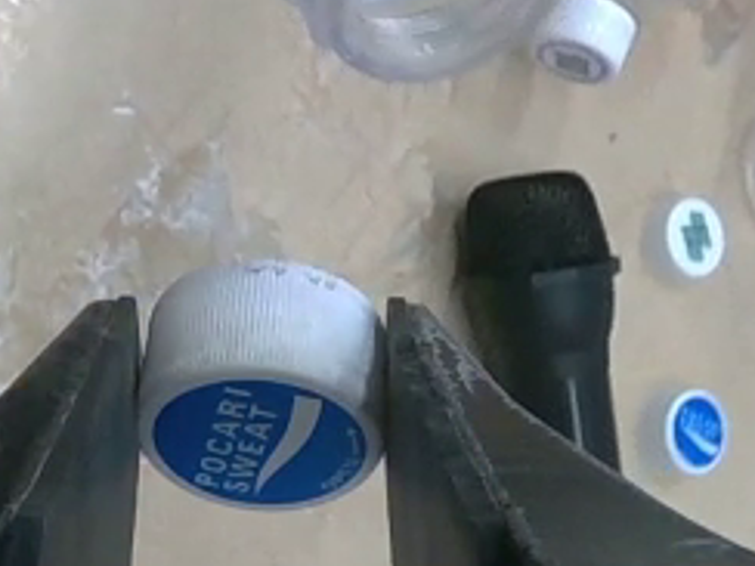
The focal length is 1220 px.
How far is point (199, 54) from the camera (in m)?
0.370
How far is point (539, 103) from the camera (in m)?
0.430
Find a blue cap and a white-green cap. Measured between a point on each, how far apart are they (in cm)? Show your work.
Blue cap: pixel (700, 428), depth ≈ 42.7 cm
White-green cap: pixel (691, 236), depth ≈ 44.0 cm
Gap in the image plane ≈ 6.7 cm
Depth gap = 44.0 − 42.7 = 1.3 cm
Straight-line distance = √(gap in the image plane² + depth gap²) = √(6.7² + 1.3²) = 6.8 cm
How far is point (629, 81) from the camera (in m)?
0.451
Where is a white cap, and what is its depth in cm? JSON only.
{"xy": [258, 409], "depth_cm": 13.4}
